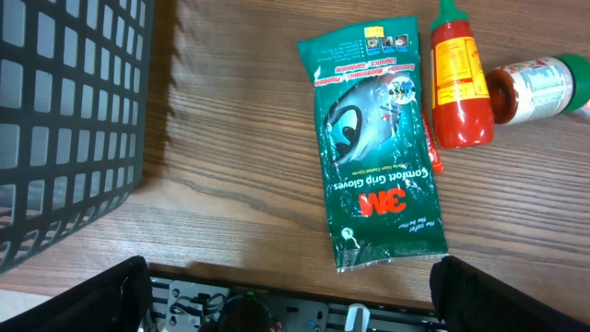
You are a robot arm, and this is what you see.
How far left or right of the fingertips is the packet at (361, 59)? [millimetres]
To be in line with the packet at (361, 59), the fingertips should slide 75mm to the right.
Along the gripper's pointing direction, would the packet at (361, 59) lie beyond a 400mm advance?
No
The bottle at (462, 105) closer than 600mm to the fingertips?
Yes
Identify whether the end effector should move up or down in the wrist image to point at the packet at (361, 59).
In the camera picture, the jaws need to travel toward the packet at (361, 59) by going up.
